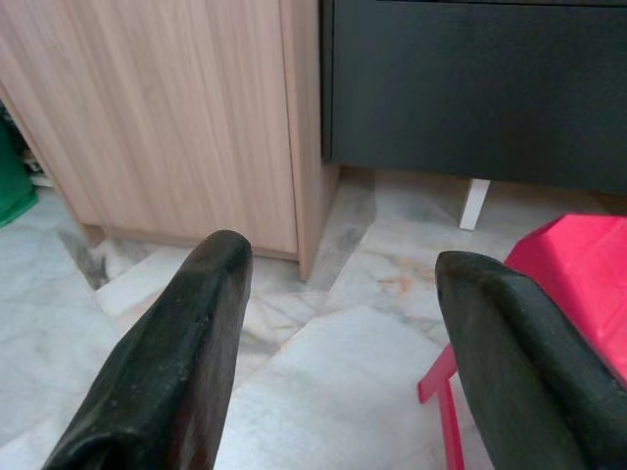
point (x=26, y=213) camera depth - 109.2cm
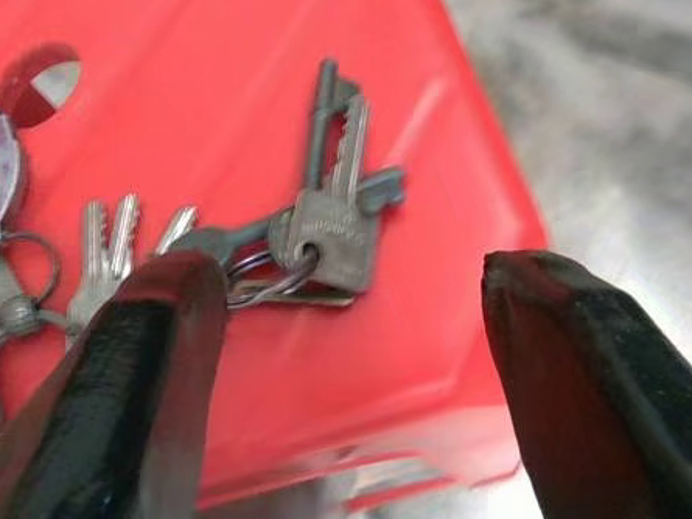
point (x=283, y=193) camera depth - 15.4cm
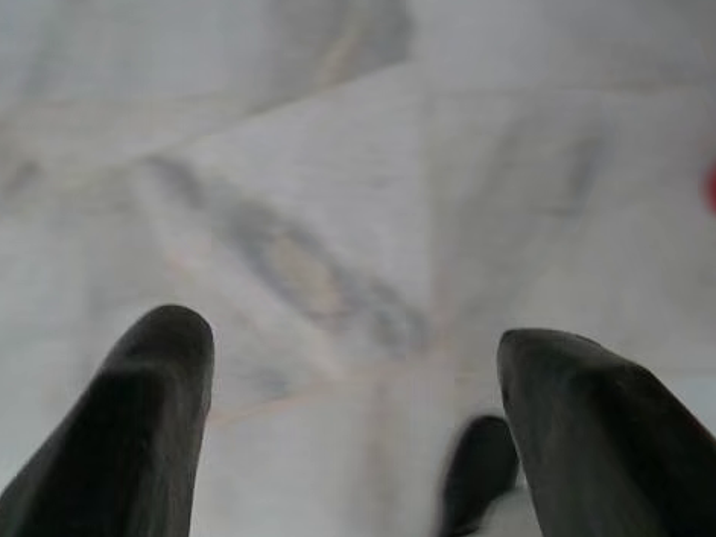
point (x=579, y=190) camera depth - 72.0cm
